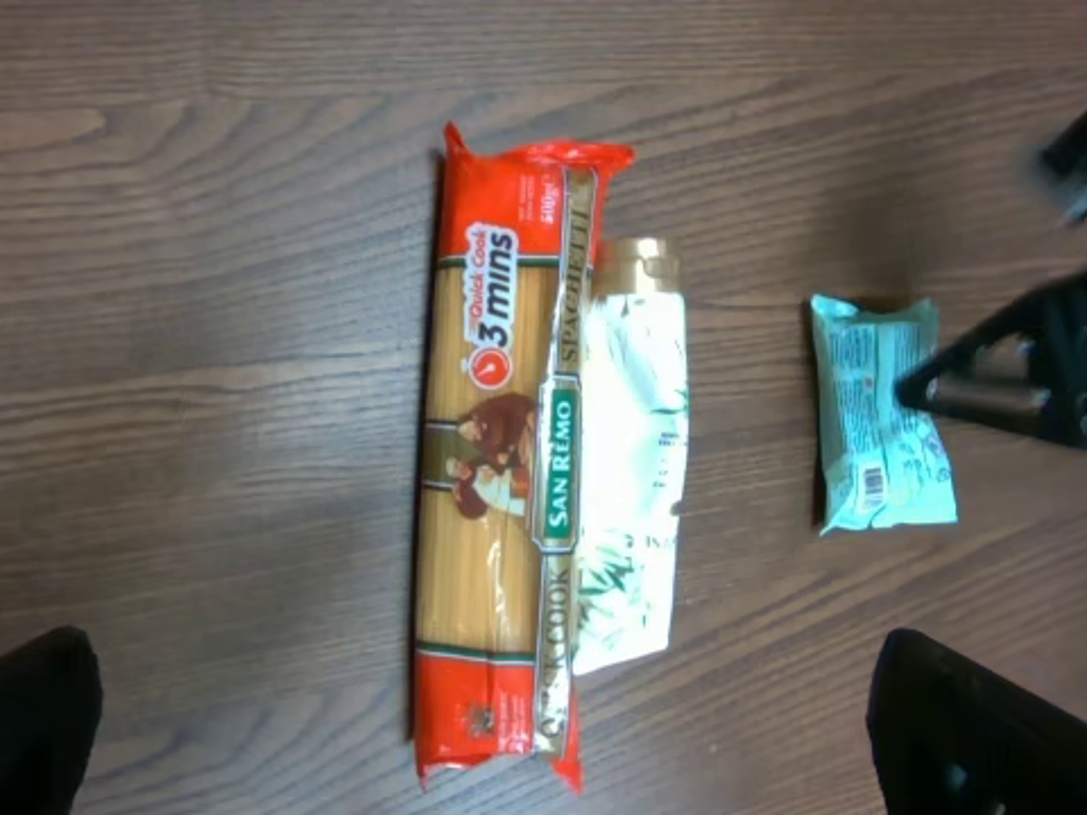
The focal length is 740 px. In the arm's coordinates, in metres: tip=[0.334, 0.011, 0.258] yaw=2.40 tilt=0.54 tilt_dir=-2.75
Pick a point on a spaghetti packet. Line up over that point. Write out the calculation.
Spaghetti packet: at (497, 612)
Spot straight below the gripper: (332, 491)
Gap right in the picture: about 0.073 m
Gap up in the picture: about -0.053 m
Picture right, in the arm's axes = (cos(yaw), sin(yaw)) = (cos(2.40), sin(2.40)) = (-0.737, 0.675)
Picture up, in the arm's axes = (-sin(yaw), cos(yaw)) = (-0.675, -0.737)
Move = gap right * picture right + gap up * picture up = 0.073 * (-0.737, 0.675) + (-0.053) * (-0.675, -0.737) = (-0.018, 0.088) m
New position = tip + move = (0.334, 0.011) + (-0.018, 0.088) = (0.316, 0.099) m
Distance to move = sqrt((-0.018)^2 + 0.088^2) = 0.090 m
Lined up to begin with (within 0.02 m)? 0.090 >= 0.02, so no
